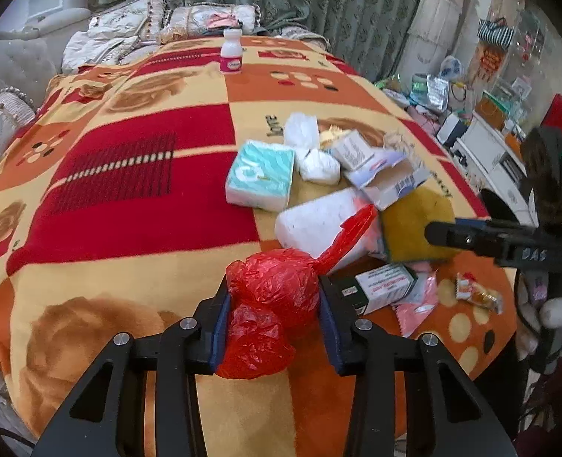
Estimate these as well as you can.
**Question:** Where in the image do you see a patterned blanket, and how far from the camera (in centimeters)?
**Answer:** (130, 170), 23 cm

**Question:** Where in the image can you see a crumpled red plastic bag?
**Answer:** (275, 292)

**Question:** At which pixel can you see a small white bottle, and how far away, in centimeters?
**Answer:** (231, 56), 41 cm

